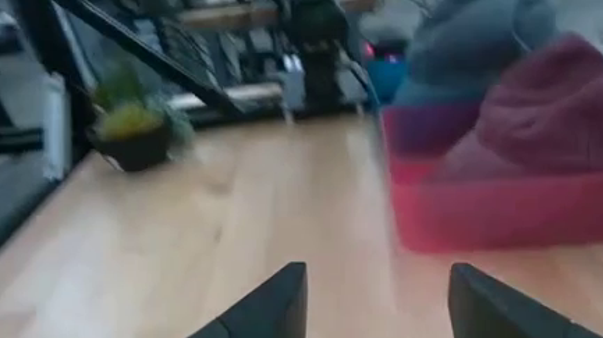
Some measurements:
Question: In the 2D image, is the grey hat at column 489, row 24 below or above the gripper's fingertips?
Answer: above

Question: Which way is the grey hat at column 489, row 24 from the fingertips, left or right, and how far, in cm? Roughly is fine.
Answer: right by 14 cm

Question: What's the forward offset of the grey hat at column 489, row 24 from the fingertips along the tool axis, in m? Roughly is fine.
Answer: around 0.38 m

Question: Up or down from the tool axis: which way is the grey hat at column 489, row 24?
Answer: up

